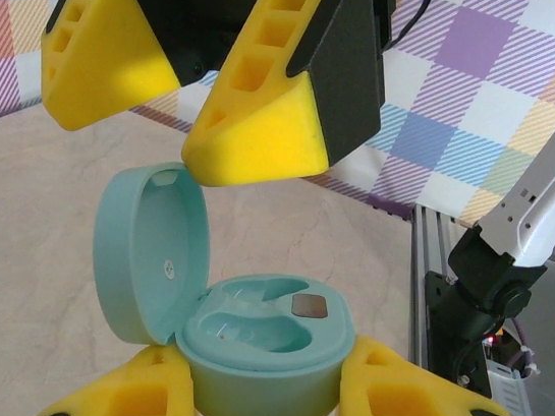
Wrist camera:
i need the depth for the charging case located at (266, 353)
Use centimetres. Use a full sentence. The camera sees the charging case located at (266, 353) at a depth of 7.3 cm.
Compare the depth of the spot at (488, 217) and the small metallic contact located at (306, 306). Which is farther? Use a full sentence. When the spot at (488, 217) and the small metallic contact located at (306, 306) are compared by camera distance, the farther is the spot at (488, 217).
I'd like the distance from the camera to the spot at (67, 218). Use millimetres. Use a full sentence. The z-distance from the camera to the spot at (67, 218) is 502 mm.
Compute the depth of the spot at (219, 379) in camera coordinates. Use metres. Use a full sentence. Seen from the camera, the spot at (219, 379) lies at a depth of 0.071 m.
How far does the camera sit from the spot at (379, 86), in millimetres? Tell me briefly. The spot at (379, 86) is at a depth of 126 mm.
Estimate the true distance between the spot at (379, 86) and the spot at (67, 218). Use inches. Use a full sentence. The spot at (67, 218) lies at a distance from the spot at (379, 86) of about 19.0 in.
